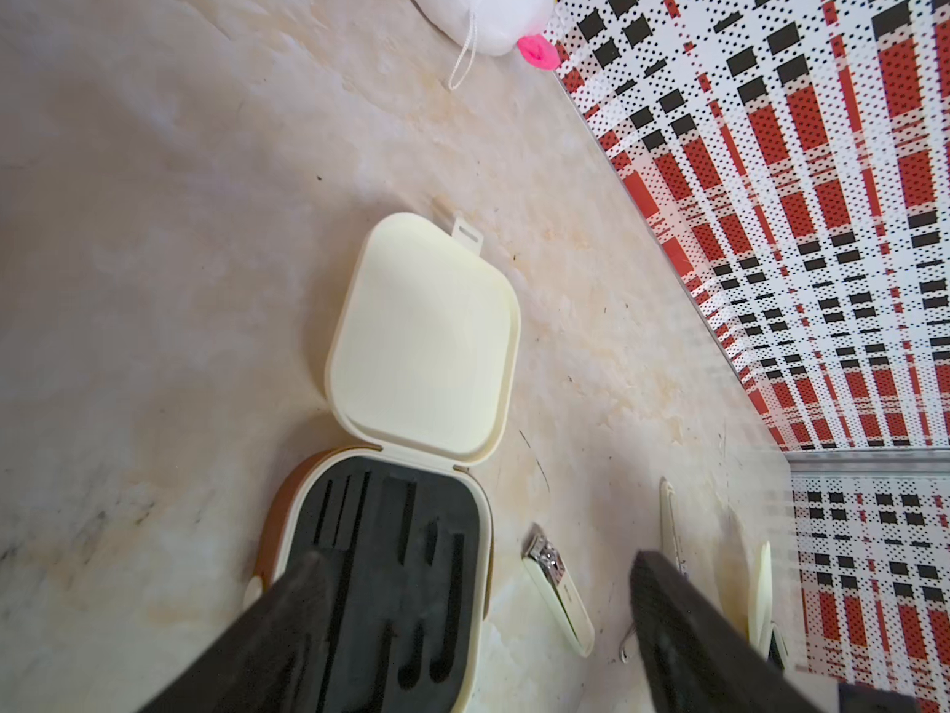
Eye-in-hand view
does the tool need to go right to center on the tray at x=387, y=563
Options: No | Yes
Answer:
No
The cream clipper at x=559, y=589 is on the left or the right of the end effector?
Options: right | left
Answer:
right
Tell me how much farther the gripper must advance to line up with the cream clipper at x=559, y=589.
Options: 10.1 centimeters | 5.2 centimeters
Answer:
10.1 centimeters
How much should the hand move up or down, in its own frame, to line up with the cream clipper at x=559, y=589?
Options: 15.6 centimeters up | 15.6 centimeters down
Answer:
15.6 centimeters down
how far in front of the tool tip is the tray at x=387, y=563, along the approach
Options: 5.7 centimeters | 9.7 centimeters | 3.3 centimeters | 16.5 centimeters
Answer:
5.7 centimeters
